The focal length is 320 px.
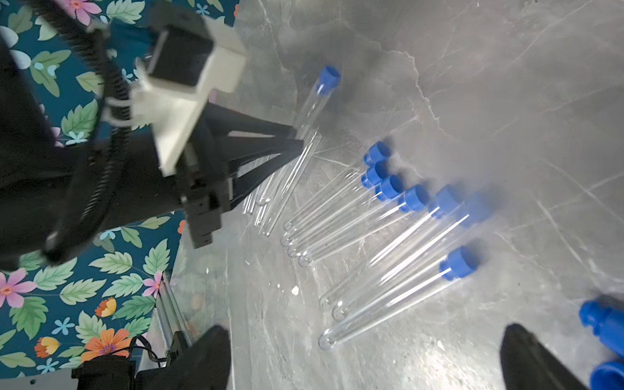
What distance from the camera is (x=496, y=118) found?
18.1 centimetres

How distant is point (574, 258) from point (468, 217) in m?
0.06

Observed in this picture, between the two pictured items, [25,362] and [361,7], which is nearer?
[361,7]

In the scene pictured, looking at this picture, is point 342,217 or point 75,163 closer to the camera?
point 75,163

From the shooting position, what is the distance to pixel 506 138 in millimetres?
174

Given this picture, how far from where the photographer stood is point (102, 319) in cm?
78.6

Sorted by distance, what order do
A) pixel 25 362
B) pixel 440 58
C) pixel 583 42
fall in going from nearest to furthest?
pixel 583 42 < pixel 440 58 < pixel 25 362

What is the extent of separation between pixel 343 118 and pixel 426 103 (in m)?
0.10

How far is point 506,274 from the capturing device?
0.548ft

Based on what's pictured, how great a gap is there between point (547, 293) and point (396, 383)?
0.12 m

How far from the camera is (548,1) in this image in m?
0.16

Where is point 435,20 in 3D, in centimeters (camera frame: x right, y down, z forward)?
(10.0, -13.1, 23.1)

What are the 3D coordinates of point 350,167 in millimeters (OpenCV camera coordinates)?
(39, -25, 294)

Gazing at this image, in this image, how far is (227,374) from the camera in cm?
10.6

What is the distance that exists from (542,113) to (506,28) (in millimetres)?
63

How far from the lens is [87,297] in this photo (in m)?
0.76

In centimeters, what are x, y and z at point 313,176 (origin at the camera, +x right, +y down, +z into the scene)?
(0.4, -2.0, 34.5)

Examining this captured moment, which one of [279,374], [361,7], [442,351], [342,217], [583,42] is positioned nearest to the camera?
[583,42]

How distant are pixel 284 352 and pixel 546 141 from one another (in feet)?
0.98

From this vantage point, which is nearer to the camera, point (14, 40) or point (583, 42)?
point (583, 42)

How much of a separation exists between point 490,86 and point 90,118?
2.461ft

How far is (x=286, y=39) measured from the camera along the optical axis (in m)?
0.46

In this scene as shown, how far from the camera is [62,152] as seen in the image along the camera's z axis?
0.652ft
